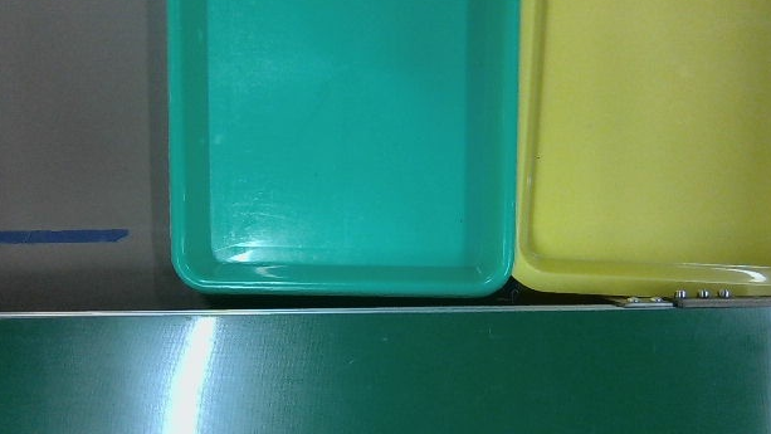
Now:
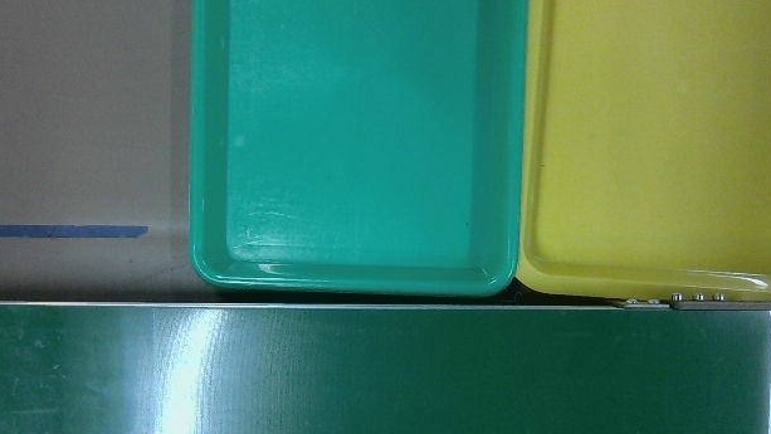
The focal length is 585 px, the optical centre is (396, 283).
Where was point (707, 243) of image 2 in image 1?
[710, 235]
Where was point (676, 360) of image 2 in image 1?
[679, 360]
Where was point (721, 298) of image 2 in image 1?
[726, 294]
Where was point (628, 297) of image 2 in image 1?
[629, 295]
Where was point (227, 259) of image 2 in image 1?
[211, 262]
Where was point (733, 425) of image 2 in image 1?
[740, 426]
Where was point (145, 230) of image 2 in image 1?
[125, 234]
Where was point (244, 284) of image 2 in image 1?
[231, 289]
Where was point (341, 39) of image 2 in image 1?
[325, 29]
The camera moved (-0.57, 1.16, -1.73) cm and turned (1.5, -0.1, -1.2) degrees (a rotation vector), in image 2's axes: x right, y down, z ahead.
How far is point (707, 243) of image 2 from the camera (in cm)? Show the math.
Same point in image 1: (710, 235)
Lens distortion: small
Corrected for the turn = (710, 235) rotated by (-1.5, 0.1, 1.2) degrees = (712, 257)
Parallax in y = 257 − 243 = 14 px
Pixels from centre = 257 − 283 = -26 px
Depth = (focal length × move down − pixels from centre × move ahead) / parallax = (585 × 1.16 − (-26) × (-1.73)) / 14 = (678.6 − 44.98) / 14 = 633.62 / 14 = 45.3 cm
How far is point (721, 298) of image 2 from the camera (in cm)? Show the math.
Same point in image 1: (726, 294)
Lens distortion: small
Corrected for the turn = (726, 294) rotated by (-1.5, 0.1, 1.2) degrees = (727, 316)
Parallax in y = 316 − 298 = 18 px
Pixels from centre = 316 − 283 = 33 px
Depth = (focal length × move down − pixels from centre × move ahead) / parallax = (585 × 1.16 − 33 × (-1.73)) / 18 = (678.6 − (-57.09)) / 18 = 735.69 / 18 = 40.9 cm
